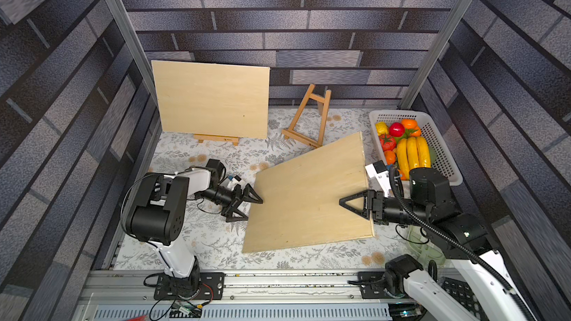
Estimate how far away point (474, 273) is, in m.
0.431
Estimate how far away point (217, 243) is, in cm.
83.7
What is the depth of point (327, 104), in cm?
96.9
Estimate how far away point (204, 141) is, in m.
1.105
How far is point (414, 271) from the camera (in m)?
0.647
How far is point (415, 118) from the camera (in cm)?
108.3
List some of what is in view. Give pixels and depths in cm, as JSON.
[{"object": "red toy apple", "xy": [397, 129], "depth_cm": 101.9}, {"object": "aluminium rail base", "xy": [304, 297], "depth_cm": 74.8}, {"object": "yellow toy lemon", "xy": [382, 128], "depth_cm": 105.0}, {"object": "orange toy fruit top", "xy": [411, 124], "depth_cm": 103.6}]
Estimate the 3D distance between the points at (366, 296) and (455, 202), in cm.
49.7
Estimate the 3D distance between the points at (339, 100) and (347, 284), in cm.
79.7
